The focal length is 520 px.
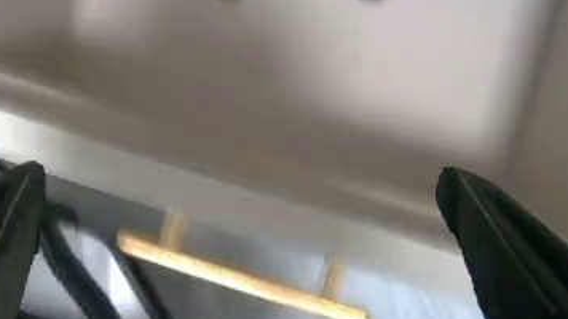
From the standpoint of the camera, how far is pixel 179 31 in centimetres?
37.6

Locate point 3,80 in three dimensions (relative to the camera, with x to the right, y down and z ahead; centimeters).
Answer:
(-13.5, -3.8, 23.7)

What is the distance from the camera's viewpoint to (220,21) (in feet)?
1.25

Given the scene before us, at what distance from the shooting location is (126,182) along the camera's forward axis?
0.21 metres

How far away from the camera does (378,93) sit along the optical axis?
39.1 cm

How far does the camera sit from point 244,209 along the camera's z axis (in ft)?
0.72

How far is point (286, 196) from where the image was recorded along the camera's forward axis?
0.23 meters

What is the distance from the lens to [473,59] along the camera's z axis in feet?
1.33

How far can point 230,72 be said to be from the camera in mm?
378

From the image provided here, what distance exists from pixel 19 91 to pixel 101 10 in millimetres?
148

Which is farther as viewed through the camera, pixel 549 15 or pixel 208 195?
pixel 549 15

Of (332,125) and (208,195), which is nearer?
(208,195)

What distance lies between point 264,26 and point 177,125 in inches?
3.79

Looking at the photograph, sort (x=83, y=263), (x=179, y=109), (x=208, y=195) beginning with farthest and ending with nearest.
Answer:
1. (x=83, y=263)
2. (x=179, y=109)
3. (x=208, y=195)

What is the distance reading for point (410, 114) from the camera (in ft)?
1.29

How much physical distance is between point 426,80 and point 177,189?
24.2 cm

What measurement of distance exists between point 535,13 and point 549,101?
80 millimetres

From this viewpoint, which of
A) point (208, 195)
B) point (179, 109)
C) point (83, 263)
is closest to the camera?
point (208, 195)

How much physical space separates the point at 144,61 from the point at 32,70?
0.08 metres

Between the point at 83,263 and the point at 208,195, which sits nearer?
the point at 208,195

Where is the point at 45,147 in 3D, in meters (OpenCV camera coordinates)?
(-0.101, -0.005, 0.210)

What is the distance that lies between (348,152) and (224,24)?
0.420 feet

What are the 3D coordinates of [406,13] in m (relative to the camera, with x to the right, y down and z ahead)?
(0.086, -0.105, 0.403)
